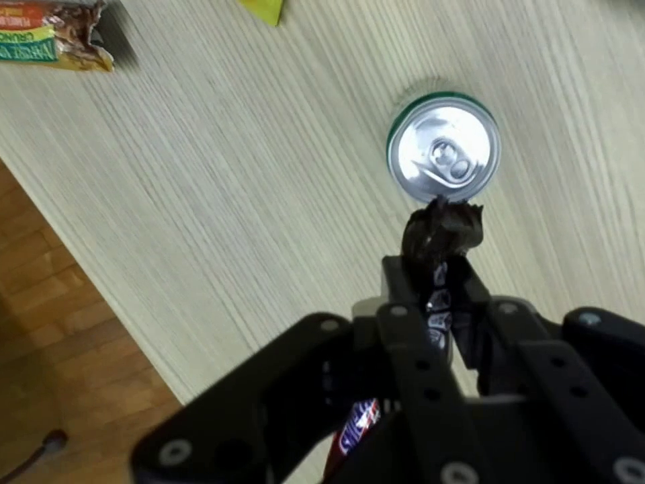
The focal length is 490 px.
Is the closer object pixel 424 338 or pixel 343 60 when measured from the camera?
pixel 424 338

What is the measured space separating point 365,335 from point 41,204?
0.376 m

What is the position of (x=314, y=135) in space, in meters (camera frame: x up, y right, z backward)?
(0.076, -0.006, -0.350)

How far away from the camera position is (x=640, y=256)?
0.344 m

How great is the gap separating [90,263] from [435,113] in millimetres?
325

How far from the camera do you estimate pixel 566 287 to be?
36.1 cm

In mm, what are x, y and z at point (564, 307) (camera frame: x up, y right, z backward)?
(-50, 184, -367)

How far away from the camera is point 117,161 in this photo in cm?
38.3

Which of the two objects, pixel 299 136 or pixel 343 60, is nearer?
pixel 343 60

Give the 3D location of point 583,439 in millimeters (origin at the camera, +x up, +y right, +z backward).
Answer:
(-30, 40, -75)

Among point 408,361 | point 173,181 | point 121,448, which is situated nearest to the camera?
point 408,361

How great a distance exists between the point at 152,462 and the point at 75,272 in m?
1.383

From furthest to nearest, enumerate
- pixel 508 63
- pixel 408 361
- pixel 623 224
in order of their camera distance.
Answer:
pixel 623 224 > pixel 508 63 > pixel 408 361

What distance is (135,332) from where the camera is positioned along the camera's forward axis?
0.442 m

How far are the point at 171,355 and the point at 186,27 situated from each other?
27.4cm

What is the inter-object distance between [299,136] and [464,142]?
0.148 meters

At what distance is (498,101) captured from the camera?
0.321 meters

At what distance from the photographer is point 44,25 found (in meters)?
0.326

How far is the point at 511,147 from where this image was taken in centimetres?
33.1

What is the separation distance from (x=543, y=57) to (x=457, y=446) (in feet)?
0.992

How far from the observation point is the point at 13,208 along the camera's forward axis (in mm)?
1271

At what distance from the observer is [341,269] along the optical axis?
0.386m

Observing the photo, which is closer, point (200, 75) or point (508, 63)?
point (508, 63)
